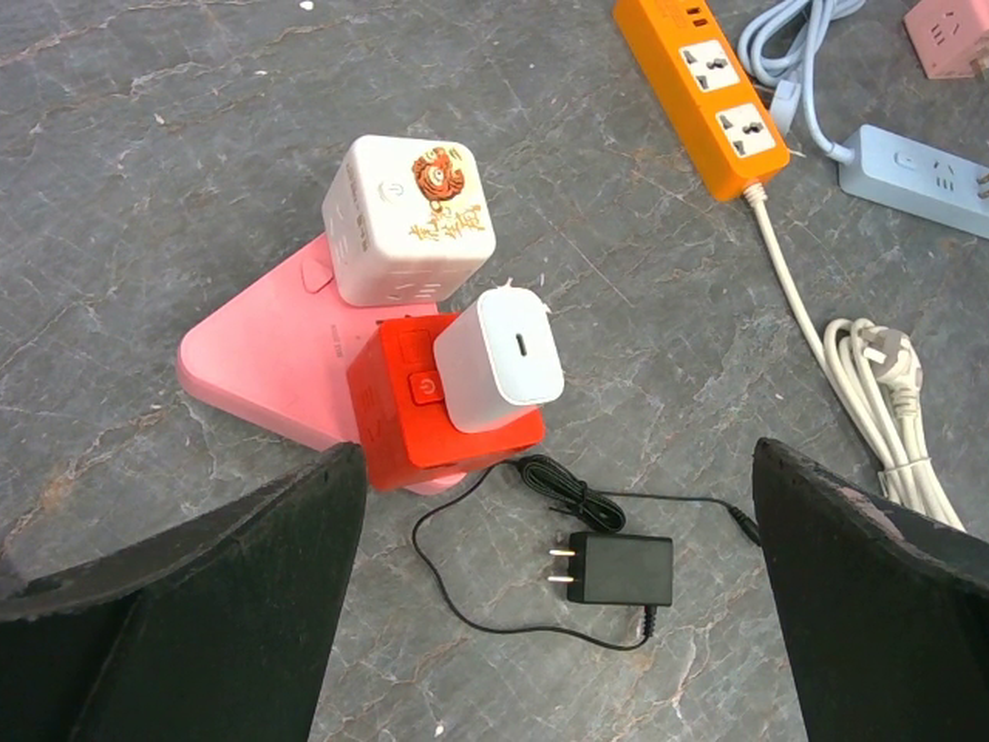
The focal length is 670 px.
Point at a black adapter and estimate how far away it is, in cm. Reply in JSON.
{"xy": [620, 565], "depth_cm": 33.1}
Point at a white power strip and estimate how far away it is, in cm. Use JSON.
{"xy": [903, 173], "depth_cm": 46.9}
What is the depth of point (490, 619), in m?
0.330
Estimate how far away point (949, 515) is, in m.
0.404
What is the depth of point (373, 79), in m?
0.388
